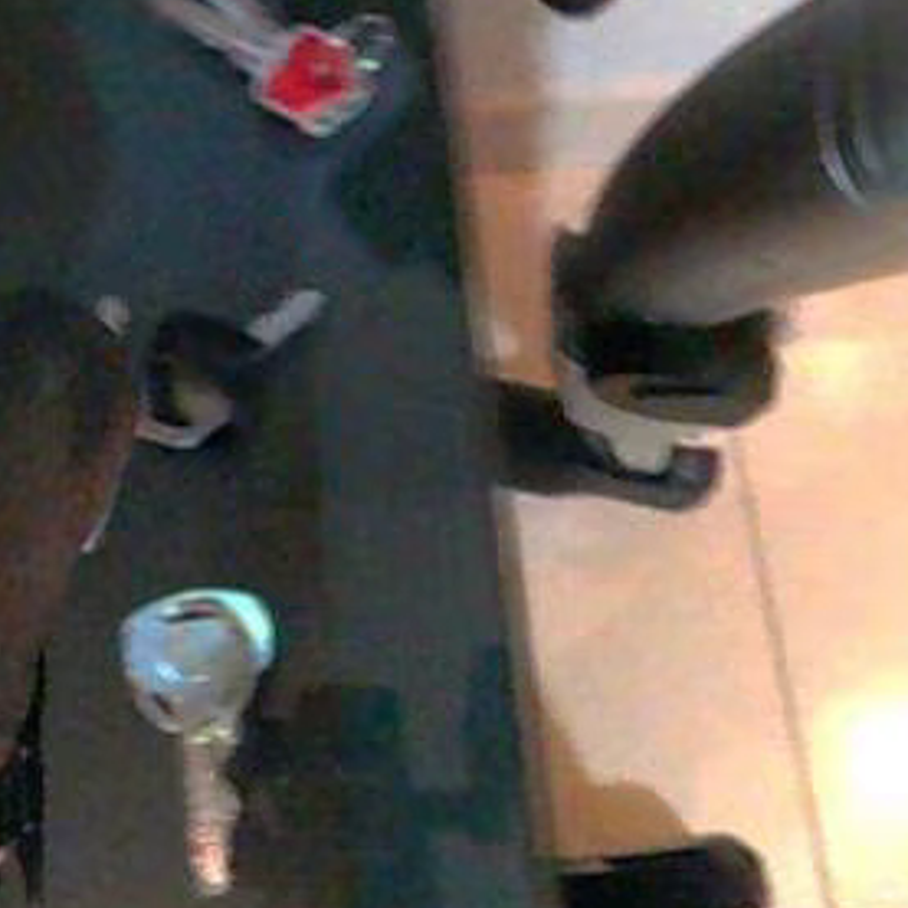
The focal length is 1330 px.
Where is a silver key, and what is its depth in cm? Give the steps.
Location: (201, 647)
Opposite edges: (198, 591), (198, 893)
Size in pixels = 893 - 591 = 302 px
Real size ~ 5.5 cm
Distance = focal length * real size / size in pixels = 1330 * 5.5 / 302 = 24.2 cm
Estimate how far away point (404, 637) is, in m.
0.267
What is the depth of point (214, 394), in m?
0.271
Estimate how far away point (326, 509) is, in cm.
27.3
